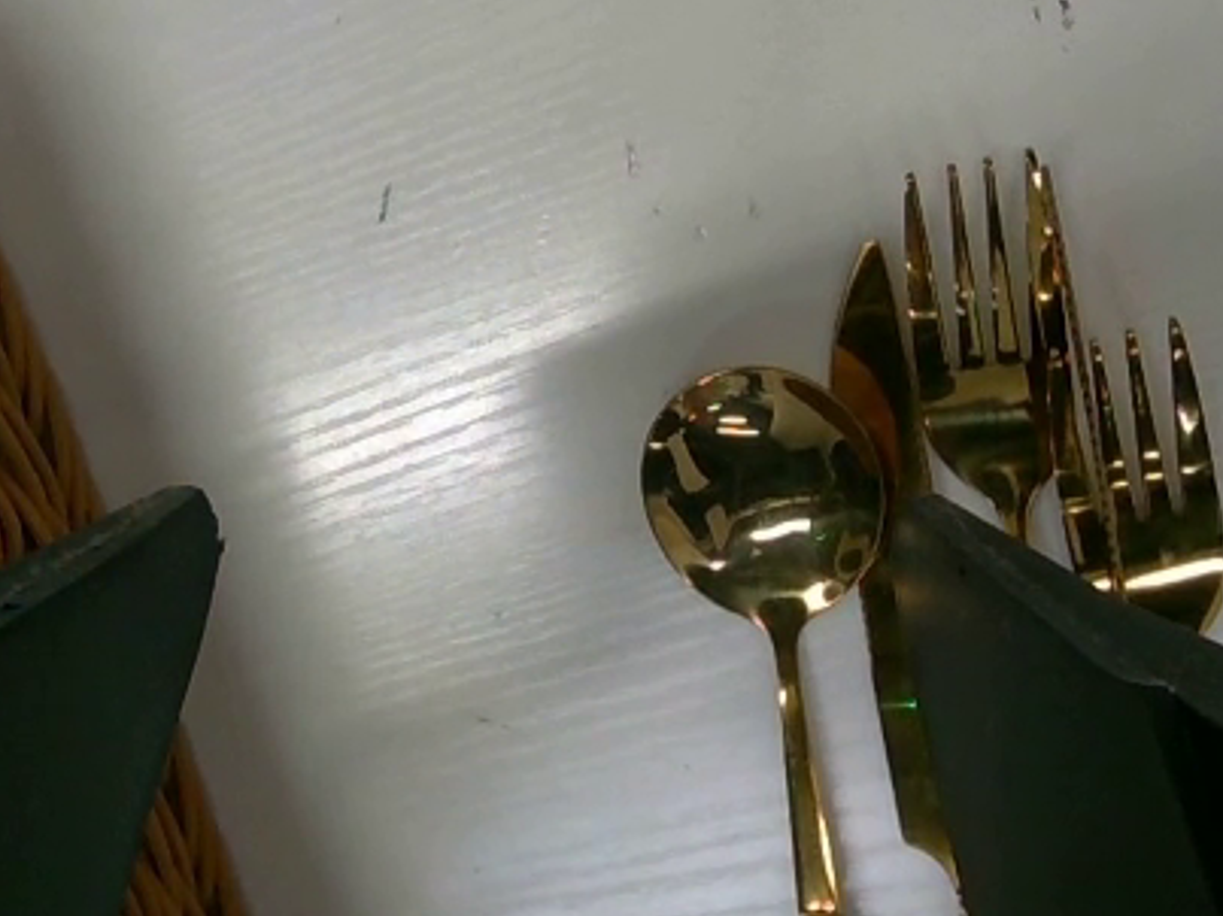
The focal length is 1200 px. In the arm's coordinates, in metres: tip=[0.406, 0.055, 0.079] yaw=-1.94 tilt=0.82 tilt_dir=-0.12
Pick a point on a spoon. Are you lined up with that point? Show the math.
Spoon: at (763, 508)
Spot straight below the gripper: (642, 458)
Error right in the picture ≈ 0.021 m
Error up in the picture ≈ -0.007 m
Picture right, in the arm's axes = (cos(yaw), sin(yaw)) = (cos(-1.94), sin(-1.94)) = (-0.361, -0.933)
Picture up, in the arm's axes = (-sin(yaw), cos(yaw)) = (0.933, -0.361)
Move = error right × picture right + error up × picture up = 0.021 × (-0.361, -0.933) + (-0.007) × (0.933, -0.361) = (-0.014, -0.017) m
New position = tip + move = (0.406, 0.055) + (-0.014, -0.017) = (0.392, 0.038) m
Length of the move = √((-0.014)² + (-0.017)²) = 0.022 m
Lined up (within 0.02 m)? 0.022 ≥ 0.02, so no
